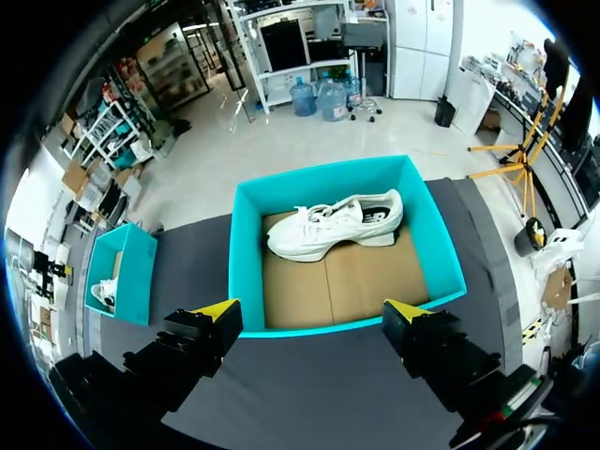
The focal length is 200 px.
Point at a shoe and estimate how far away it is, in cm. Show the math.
Pixel: (313, 239)
Opposite edges: (268, 242), (402, 213)
Size in the image = √((402 - 268)² + (242 - 213)²) = 137 px
Actual size ≈ 27.7 cm
Distance from the camera = focal length × actual size / size in the image = 200 × 27.7 / 137 = 40.4 cm
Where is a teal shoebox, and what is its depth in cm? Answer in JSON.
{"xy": [320, 185], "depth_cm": 42.0}
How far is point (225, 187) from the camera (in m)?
1.707
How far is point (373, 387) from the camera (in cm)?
29.0
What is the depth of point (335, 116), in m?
1.863
